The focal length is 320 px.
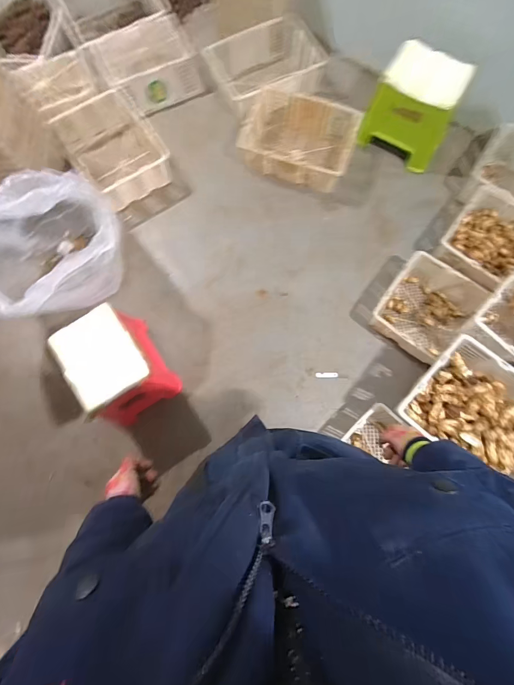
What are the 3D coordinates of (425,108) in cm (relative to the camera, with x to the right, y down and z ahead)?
(67.1, -93.4, 129.3)

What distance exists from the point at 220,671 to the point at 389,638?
0.235ft

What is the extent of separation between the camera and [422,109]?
1.297 m

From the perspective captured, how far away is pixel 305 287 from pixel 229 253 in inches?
14.53

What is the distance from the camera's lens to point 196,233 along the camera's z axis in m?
1.427

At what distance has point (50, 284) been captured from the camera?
36.43 inches

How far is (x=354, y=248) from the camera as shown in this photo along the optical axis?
4.432 ft

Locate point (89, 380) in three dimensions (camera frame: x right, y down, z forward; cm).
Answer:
(-52.8, 12.1, 102.1)

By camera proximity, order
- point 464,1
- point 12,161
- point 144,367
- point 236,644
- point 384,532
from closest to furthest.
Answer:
point 236,644 → point 384,532 → point 144,367 → point 12,161 → point 464,1

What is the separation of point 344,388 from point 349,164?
3.182ft

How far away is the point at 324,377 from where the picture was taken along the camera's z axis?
1.303 metres

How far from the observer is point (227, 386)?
4.295 ft

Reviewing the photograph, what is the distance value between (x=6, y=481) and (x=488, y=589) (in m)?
1.570

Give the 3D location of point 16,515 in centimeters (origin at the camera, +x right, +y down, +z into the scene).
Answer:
(-87.6, 63.1, 118.3)

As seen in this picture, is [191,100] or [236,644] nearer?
[236,644]

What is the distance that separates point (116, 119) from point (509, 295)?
180.3 centimetres

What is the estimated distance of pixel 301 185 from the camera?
1.432 m

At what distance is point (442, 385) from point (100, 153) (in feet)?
5.814

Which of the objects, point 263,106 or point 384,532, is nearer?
point 384,532

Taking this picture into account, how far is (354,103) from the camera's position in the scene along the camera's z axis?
1.692 metres

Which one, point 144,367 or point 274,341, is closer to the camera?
point 144,367

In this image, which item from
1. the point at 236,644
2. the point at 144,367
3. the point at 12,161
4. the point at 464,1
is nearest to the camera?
the point at 236,644

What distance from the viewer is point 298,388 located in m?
1.297
